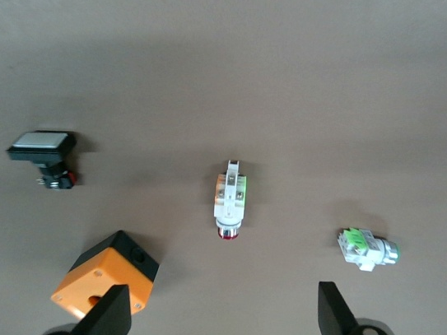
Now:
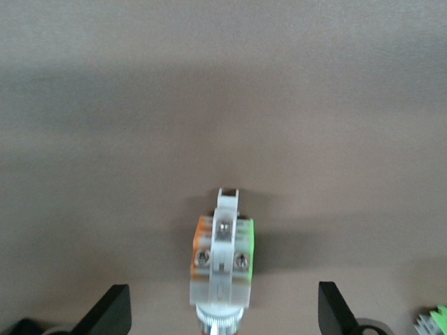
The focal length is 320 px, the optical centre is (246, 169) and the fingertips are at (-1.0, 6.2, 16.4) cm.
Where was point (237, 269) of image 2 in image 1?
[237, 199]
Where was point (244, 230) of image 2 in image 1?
[241, 181]
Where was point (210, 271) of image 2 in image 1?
[224, 199]
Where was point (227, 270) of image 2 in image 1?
[232, 199]
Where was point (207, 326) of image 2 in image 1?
[221, 230]
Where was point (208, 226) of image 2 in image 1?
[223, 179]
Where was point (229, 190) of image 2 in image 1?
[234, 161]
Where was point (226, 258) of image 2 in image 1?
[232, 193]
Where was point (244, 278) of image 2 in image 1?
[241, 204]
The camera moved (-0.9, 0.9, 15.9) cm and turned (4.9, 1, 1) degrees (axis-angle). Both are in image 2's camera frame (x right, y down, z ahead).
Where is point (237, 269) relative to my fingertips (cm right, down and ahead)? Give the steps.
In image 1: (237, 199)
Lens distortion: small
With the camera's turn undone = (237, 199) rotated by (-4.9, -1, -1) degrees = (232, 227)
Shift in y = 227 − 269 = -42 px
Pixels from centre = 227 − 169 = 58 px
Depth = (focal length × move down − pixels from centre × move ahead) / shift = (320 × 0.9 − 58 × 15.9) / (-42) = (288 − 922.2) / (-42) = -634.2 / (-42) = 15.1 cm
Right of the camera = (x − centre x) × depth / focal length = (237 − 246) × 15.1 / 320 = -0.4 cm
Down from the camera = (y − centre y) × depth / focal length = (269 − 169) × 15.1 / 320 = 4.7 cm
Offset = (right, down, depth) − fingertips = (-0.4, 4.7, 15.1) − (-1.0, 6.2, 16.4) = (0.6, -1.5, -1.3) cm
Between the fingers? maybe
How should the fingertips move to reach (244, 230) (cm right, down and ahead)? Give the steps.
In image 1: (241, 181)
Lens distortion: small
With the camera's turn undone = (241, 181) rotated by (-4.9, -1, -1) degrees = (236, 209)
Shift in y = 209 − 230 = -21 px
Pixels from centre = 209 − 169 = 40 px
Depth = (focal length × move down − pixels from centre × move ahead) / shift = (320 × 0.9 − 40 × 15.9) / (-21) = (288 − 636) / (-21) = -348 / (-21) = 16.6 cm
Right of the camera = (x − centre x) × depth / focal length = (244 − 246) × 16.6 / 320 = -0.1 cm
Down from the camera = (y − centre y) × depth / focal length = (230 − 169) × 16.6 / 320 = 3.2 cm
Offset = (right, down, depth) − fingertips = (-0.1, 3.2, 16.6) − (-1.0, 6.2, 16.4) = (0.9, -3.0, 0.2) cm
Between the fingers? no
